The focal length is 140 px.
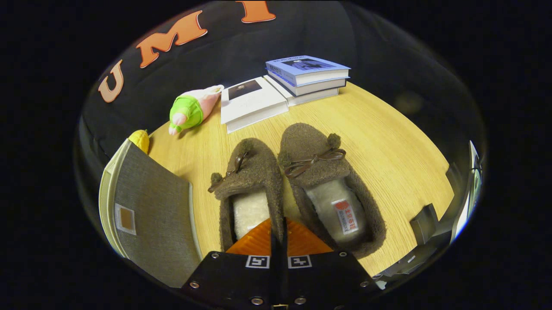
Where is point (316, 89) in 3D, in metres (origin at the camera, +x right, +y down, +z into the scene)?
(0.093, -0.204, 0.304)

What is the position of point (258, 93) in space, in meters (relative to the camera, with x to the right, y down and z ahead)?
(-0.057, -0.213, 0.348)

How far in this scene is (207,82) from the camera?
1.616 feet

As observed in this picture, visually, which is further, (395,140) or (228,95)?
(228,95)

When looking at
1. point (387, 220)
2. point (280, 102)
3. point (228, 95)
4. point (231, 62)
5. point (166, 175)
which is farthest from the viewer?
point (231, 62)

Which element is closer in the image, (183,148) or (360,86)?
(183,148)

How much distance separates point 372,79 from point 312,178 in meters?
0.866

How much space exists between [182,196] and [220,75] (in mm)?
603

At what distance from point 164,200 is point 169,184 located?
1.40 inches

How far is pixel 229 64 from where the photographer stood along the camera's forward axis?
18.15 inches

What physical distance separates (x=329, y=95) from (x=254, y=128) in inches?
9.36

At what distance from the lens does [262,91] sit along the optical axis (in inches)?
13.96

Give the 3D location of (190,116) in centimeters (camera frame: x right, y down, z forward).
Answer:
(-23.6, -13.6, 30.5)

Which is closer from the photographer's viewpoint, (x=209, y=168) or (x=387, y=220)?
(x=387, y=220)

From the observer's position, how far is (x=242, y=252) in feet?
0.254

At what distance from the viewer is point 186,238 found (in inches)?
6.09

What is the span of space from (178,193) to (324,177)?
0.231m

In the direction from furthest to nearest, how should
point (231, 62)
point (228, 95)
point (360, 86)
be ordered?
point (360, 86)
point (231, 62)
point (228, 95)

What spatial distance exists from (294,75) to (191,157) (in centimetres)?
31.9

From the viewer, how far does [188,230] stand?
173mm

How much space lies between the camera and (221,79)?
0.508 metres

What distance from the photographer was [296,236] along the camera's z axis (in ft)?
0.335

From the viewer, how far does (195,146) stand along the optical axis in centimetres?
32.0
